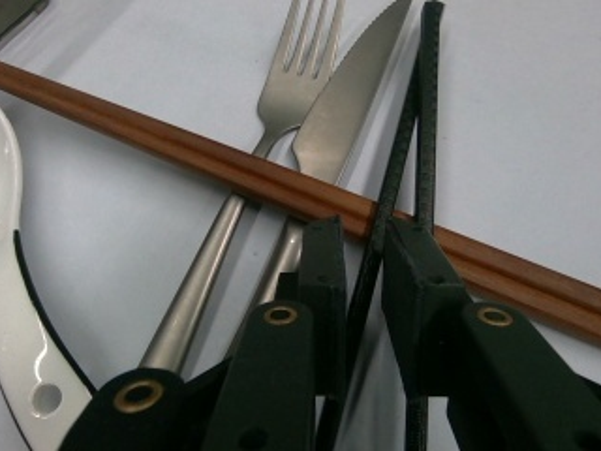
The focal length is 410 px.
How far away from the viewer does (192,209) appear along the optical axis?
0.134m

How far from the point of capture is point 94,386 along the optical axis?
110mm

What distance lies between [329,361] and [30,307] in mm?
82

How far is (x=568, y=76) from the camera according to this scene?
15.5 centimetres

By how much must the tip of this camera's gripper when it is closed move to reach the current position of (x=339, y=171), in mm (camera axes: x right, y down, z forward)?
(-5, -24, 23)

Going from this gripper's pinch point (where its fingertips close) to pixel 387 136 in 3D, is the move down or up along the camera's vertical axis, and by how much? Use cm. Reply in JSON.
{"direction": "up", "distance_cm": 3.8}

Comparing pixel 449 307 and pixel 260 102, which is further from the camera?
pixel 260 102

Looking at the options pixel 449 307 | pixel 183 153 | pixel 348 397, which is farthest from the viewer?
pixel 183 153

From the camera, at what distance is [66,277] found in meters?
0.125

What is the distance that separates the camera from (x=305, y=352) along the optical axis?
0.061m

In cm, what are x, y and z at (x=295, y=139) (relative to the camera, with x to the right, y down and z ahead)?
(-0.1, -3.0, 14.1)

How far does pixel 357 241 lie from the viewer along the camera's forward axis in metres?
0.105

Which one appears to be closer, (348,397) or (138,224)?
(348,397)

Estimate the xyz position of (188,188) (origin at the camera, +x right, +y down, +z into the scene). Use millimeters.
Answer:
(-37, -12, 137)

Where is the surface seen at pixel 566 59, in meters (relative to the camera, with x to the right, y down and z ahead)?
(0.109, -0.068, 0.159)

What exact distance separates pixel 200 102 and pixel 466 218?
10.4cm

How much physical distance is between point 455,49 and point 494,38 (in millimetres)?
19

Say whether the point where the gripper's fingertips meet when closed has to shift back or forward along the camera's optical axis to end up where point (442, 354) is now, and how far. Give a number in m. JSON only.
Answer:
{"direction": "back", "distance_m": 0.041}

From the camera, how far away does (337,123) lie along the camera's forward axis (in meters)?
0.144

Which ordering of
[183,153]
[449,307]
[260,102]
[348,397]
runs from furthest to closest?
[260,102] → [183,153] → [348,397] → [449,307]

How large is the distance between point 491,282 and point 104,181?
0.414ft

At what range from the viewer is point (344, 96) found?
5.88 inches

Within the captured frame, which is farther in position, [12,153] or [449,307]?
[12,153]

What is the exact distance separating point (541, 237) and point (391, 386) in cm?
6.7

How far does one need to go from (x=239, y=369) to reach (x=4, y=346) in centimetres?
7.9

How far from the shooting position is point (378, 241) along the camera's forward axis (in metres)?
0.099

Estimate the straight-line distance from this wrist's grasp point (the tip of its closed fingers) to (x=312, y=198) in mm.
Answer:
23
